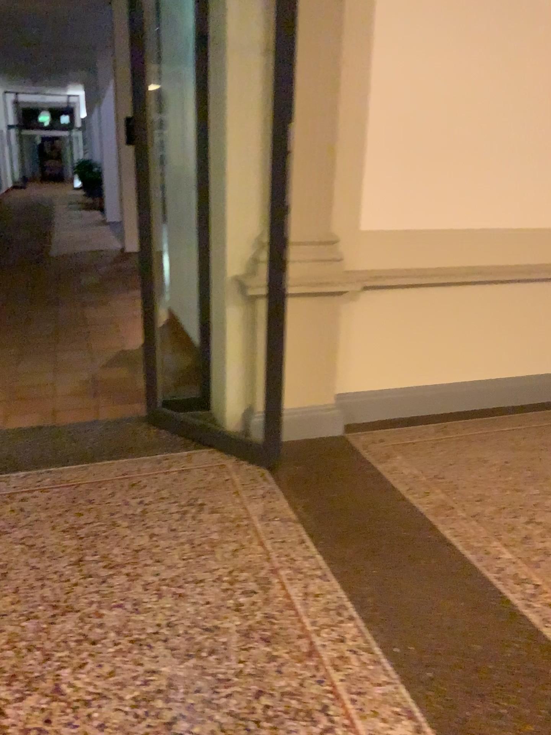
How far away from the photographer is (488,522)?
2609 millimetres

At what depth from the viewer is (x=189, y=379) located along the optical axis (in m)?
4.14

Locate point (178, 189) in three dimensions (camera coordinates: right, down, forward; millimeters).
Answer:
(-755, -1330, 4805)

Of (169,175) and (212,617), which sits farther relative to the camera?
(169,175)

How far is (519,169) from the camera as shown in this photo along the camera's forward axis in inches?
139

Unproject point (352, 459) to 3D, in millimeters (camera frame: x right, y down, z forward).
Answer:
(404, 514, 3156)

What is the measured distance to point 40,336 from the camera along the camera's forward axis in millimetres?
4977

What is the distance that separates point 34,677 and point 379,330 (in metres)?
2.46

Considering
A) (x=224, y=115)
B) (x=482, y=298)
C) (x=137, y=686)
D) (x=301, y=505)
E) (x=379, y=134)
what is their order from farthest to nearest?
(x=482, y=298), (x=379, y=134), (x=224, y=115), (x=301, y=505), (x=137, y=686)

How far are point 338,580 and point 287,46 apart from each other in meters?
2.32

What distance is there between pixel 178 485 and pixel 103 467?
0.40 meters

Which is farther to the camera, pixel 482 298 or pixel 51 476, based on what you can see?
pixel 482 298

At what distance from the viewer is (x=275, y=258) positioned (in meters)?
2.71

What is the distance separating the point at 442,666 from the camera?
6.04ft

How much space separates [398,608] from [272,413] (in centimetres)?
111

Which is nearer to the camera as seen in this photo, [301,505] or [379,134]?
[301,505]

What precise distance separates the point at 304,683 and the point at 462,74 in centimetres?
297

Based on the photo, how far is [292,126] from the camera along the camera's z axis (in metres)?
2.91

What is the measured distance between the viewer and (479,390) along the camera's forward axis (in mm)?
3846

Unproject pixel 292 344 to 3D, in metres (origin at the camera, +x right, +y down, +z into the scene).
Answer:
(0.10, -0.08, 3.24)

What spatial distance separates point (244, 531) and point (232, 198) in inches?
62.2

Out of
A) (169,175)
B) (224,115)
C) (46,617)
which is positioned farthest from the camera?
(169,175)

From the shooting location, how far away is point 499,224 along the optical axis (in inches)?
141
